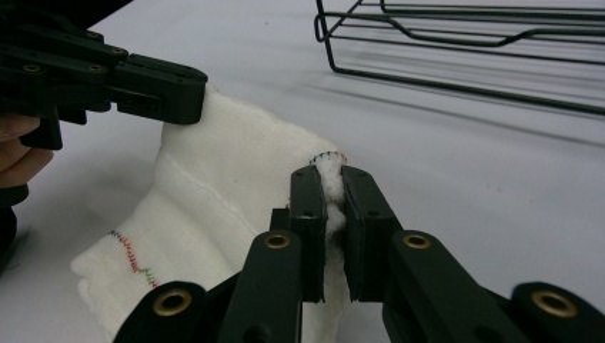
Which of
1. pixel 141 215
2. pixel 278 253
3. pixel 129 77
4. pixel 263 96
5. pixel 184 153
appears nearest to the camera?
pixel 278 253

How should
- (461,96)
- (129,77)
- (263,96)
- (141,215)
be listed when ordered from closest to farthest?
1. (129,77)
2. (141,215)
3. (461,96)
4. (263,96)

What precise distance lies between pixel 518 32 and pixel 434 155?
14.8cm

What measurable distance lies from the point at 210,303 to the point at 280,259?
0.015m

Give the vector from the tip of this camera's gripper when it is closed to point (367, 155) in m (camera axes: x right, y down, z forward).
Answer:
(0.033, -0.017, 0.088)

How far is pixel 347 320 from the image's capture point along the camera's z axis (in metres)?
0.138

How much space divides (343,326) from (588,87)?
0.210 metres

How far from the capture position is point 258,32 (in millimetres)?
356

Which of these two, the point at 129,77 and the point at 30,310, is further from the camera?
the point at 30,310

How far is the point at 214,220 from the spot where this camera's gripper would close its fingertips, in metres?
0.075

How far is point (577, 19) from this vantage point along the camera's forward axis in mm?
234

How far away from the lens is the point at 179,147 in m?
0.172

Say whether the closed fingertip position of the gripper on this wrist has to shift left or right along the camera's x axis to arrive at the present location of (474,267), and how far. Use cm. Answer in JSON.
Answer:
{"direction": "right", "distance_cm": 7.1}

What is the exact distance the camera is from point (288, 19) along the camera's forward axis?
0.359 m

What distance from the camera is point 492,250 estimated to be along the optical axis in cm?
14.5

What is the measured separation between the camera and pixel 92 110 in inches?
5.75

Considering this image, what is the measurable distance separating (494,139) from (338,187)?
13.8cm

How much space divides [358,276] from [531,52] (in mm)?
244

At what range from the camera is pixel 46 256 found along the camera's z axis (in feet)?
0.686

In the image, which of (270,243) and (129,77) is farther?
(129,77)

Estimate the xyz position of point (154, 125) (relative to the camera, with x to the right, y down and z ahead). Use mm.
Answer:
(-134, -42, 282)

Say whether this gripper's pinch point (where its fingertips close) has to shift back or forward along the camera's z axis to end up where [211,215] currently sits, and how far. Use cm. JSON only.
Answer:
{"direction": "forward", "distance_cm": 4.9}

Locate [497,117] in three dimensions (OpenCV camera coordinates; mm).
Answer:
(124, -34, 195)

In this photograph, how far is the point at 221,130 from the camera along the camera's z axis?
6.00 inches

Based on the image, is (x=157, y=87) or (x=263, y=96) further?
(x=263, y=96)

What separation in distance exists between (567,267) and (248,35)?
0.347 meters

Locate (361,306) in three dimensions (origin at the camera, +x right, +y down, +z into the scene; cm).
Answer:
(2.7, 6.0, 13.8)
